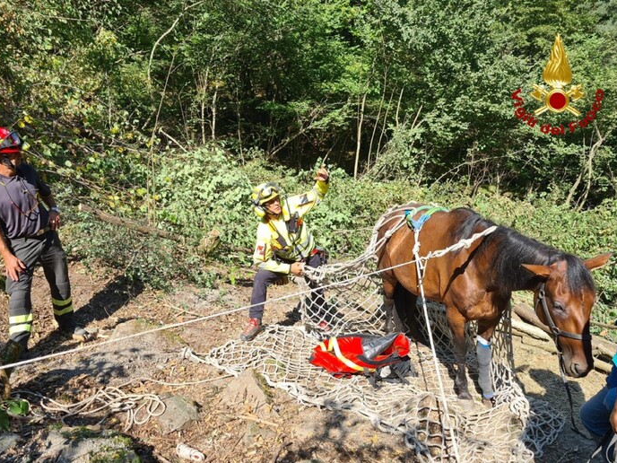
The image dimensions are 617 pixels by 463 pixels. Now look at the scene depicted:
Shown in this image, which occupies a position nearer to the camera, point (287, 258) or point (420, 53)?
point (287, 258)

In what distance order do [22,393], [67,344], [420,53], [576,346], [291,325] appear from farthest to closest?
[420,53]
[291,325]
[67,344]
[22,393]
[576,346]

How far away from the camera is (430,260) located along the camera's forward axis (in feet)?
11.4

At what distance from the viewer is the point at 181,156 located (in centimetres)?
672

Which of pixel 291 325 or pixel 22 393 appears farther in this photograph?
pixel 291 325

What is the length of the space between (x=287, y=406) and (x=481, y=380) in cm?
158

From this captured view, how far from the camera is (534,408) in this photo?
338cm

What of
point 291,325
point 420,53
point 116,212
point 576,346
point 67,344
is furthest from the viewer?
point 420,53

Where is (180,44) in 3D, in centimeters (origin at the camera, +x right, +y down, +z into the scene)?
(-283, -413, 898)

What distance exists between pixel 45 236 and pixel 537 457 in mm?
4190

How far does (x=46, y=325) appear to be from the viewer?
157 inches

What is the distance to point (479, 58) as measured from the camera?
1074cm

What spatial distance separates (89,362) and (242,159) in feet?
19.2

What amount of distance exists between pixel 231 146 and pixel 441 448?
9348mm

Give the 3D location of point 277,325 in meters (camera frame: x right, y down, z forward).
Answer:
(-0.33, 1.00, 4.37)

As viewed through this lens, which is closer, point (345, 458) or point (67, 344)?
point (345, 458)

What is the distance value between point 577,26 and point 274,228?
16.9 meters

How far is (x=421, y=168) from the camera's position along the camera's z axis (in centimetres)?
1019

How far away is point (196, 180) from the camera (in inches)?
251

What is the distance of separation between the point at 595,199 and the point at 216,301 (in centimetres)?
1372

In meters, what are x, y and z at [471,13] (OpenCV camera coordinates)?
(4.09, -5.48, 10.50)

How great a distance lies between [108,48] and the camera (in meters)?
6.60

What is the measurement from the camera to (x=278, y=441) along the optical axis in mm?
2766
